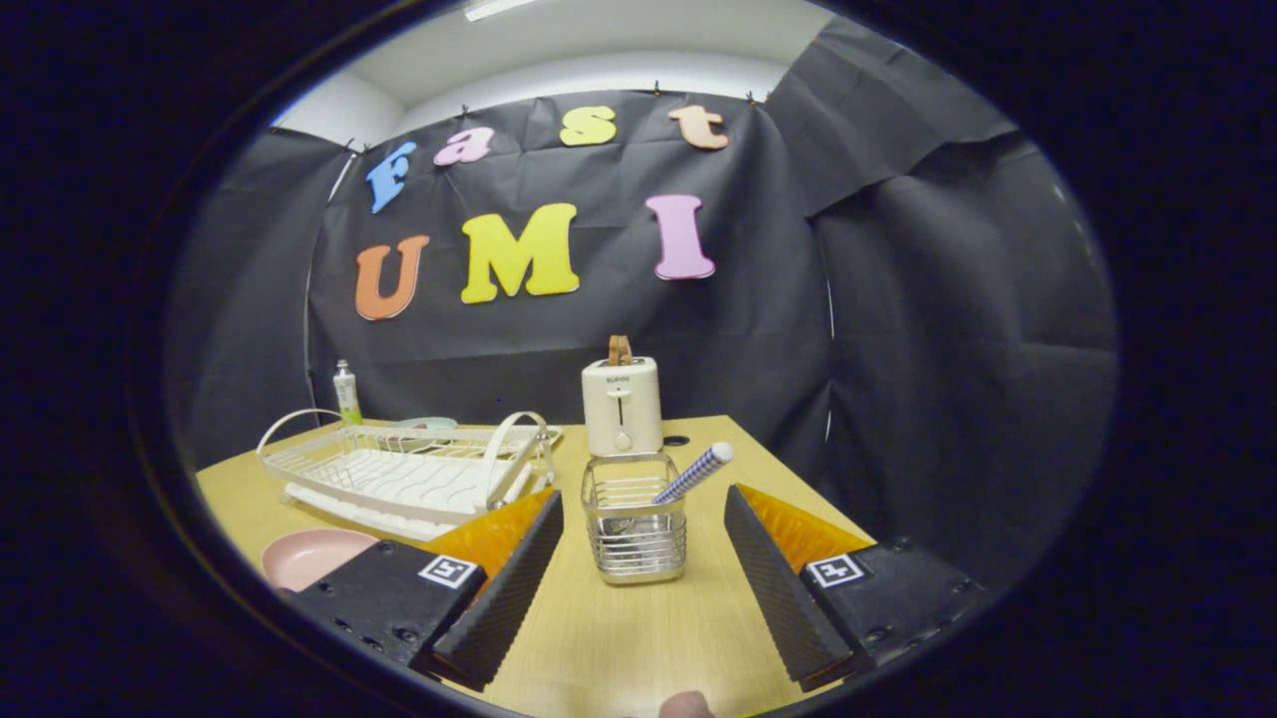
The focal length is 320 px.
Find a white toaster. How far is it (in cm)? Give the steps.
Position in the image: (619, 387)
Edge pixels: (583, 409), (659, 403)
Size in the image = √((659 − 583)² + (409 − 403)²) = 76 px
Real size ≈ 11.4 cm
Depth = focal length × real size ÷ size in the image = 320 × 11.4 ÷ 76 = 48.0 cm
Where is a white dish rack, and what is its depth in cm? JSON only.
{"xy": [401, 480], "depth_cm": 31.7}
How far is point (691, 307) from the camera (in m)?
0.824
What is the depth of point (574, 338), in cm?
80.4
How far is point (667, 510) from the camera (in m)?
0.190
